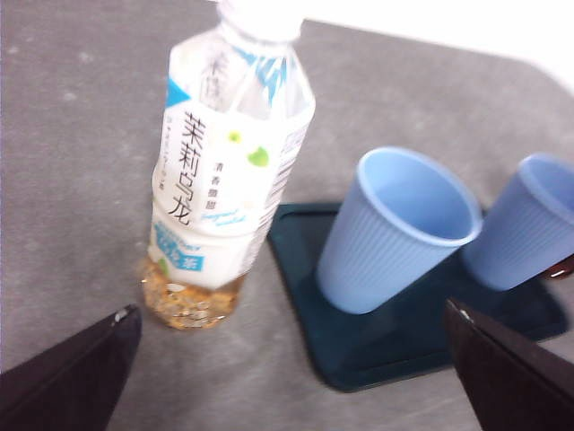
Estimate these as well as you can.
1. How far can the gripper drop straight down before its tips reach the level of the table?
About 5.8in.
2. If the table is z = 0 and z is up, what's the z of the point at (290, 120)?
About 6.5in.
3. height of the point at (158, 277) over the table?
About 1.6in.
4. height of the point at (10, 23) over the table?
About 0.0in.
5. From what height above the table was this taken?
About 9.9in.
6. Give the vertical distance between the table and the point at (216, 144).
About 5.9in.
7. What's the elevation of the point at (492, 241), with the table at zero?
About 1.8in.
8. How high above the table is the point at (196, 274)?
About 2.5in.
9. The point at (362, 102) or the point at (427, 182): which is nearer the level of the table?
The point at (362, 102).
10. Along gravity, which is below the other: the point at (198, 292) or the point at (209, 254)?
The point at (198, 292).
